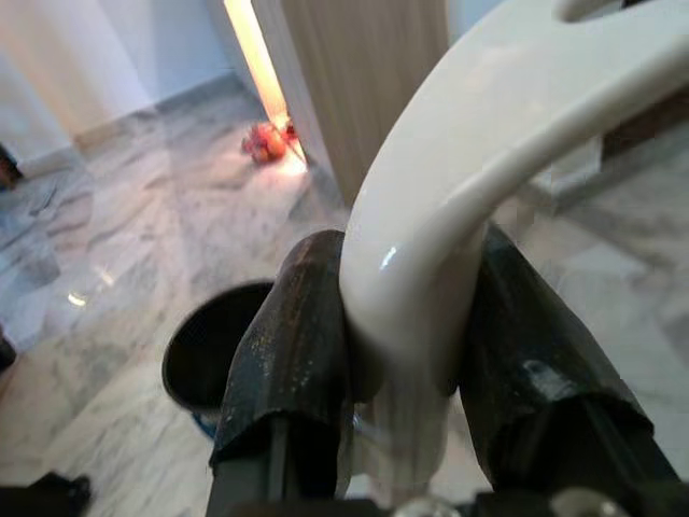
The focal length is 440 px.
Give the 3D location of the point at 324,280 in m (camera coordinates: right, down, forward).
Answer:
(-0.003, 0.004, 0.069)

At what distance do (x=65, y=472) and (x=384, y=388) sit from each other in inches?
47.72

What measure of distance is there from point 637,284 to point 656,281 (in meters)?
0.039

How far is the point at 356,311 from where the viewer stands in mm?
64

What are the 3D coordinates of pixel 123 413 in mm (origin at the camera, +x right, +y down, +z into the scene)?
(-541, 391, 1064)

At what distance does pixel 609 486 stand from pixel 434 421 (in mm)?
30

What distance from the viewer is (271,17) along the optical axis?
123.5 cm

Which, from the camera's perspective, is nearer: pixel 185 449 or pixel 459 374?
pixel 459 374

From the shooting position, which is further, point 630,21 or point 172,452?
point 172,452

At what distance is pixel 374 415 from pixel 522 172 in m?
0.050

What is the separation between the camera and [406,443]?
0.084m

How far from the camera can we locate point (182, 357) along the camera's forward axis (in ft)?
2.713

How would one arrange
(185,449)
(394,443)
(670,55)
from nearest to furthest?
(670,55) < (394,443) < (185,449)

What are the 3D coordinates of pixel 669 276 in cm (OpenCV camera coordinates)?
(72.1, 5.0, 96.1)

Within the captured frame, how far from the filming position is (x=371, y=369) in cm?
6.9

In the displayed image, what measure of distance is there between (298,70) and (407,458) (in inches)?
49.81

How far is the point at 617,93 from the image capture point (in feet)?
0.209

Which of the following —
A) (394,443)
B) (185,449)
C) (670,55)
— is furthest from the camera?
(185,449)

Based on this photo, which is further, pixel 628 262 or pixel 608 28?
pixel 628 262

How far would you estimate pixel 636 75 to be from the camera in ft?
0.203

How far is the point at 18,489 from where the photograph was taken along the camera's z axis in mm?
855

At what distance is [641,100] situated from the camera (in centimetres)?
6.6

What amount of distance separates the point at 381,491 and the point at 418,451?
0.018m
